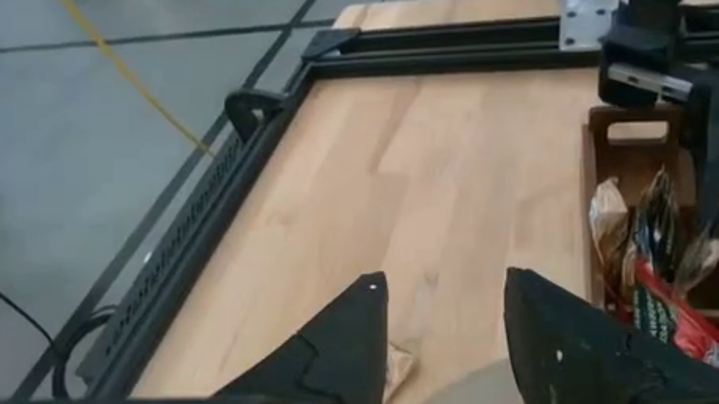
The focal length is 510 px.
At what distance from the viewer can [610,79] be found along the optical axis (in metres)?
0.299

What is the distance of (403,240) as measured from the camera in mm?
406

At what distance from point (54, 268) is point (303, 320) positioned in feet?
5.978

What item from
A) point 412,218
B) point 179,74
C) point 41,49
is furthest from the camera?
point 41,49

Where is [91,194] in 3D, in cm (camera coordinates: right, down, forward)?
(-108.5, -2.9, 213.2)

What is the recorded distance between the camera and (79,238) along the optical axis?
195.5 centimetres

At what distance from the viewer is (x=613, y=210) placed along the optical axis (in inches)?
10.77

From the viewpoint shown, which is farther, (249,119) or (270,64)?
(270,64)

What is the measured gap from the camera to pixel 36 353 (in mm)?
1611

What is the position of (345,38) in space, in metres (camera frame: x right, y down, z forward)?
(-0.016, -0.199, 0.615)

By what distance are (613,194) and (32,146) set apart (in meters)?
2.872

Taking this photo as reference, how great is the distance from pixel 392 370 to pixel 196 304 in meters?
0.181

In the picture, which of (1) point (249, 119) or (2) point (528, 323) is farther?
(1) point (249, 119)

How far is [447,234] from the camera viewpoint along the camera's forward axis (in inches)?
15.68

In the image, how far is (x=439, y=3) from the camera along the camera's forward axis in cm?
65.3

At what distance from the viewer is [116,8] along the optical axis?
12.031ft

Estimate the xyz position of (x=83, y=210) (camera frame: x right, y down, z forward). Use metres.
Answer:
(-1.085, 0.034, 2.075)

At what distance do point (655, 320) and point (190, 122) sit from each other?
2310 millimetres

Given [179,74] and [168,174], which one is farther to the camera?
[179,74]

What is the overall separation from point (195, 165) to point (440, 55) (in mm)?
1707

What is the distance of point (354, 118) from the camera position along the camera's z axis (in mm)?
536

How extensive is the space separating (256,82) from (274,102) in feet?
6.348

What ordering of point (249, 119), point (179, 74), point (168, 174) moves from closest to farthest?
point (249, 119), point (168, 174), point (179, 74)
